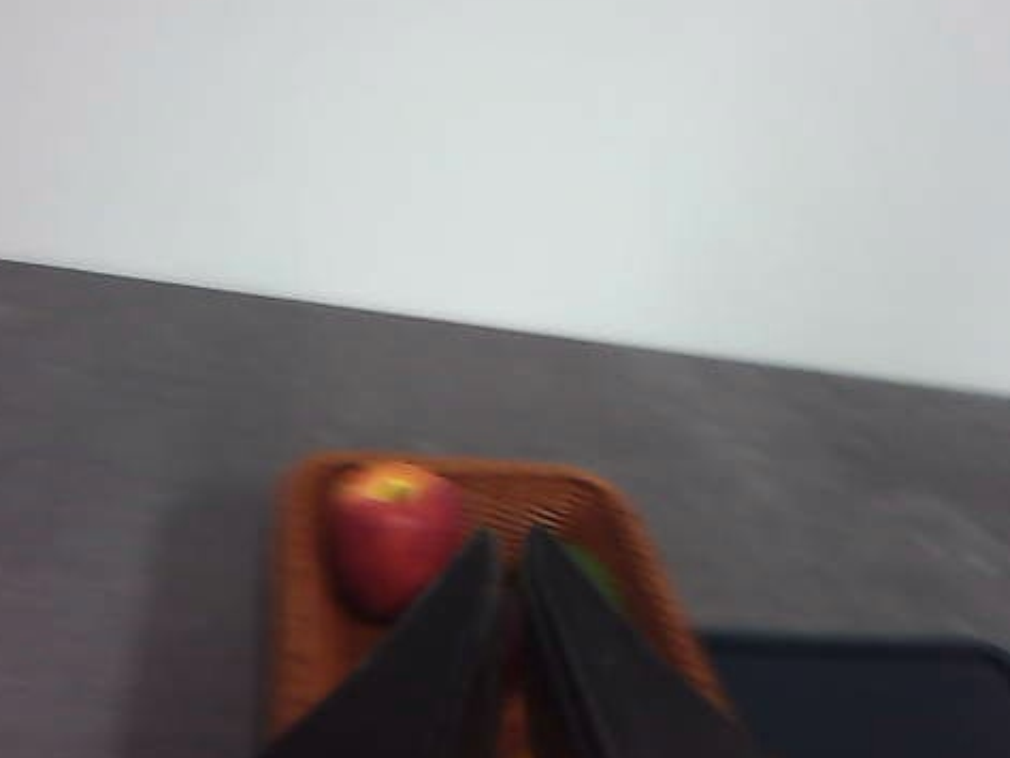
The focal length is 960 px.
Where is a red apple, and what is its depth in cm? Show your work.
Position in the image: (393, 535)
Edges: (333, 581), (436, 473)
Apparent span = √((436 − 333)² + (581 − 473)²) = 149 px
Physical span ≈ 7.2 cm
Distance from the camera = focal length × physical span ÷ apparent span = 960 × 7.2 ÷ 149 = 46.4 cm
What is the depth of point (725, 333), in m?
0.898
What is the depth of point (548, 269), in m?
0.827
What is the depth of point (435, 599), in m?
0.102
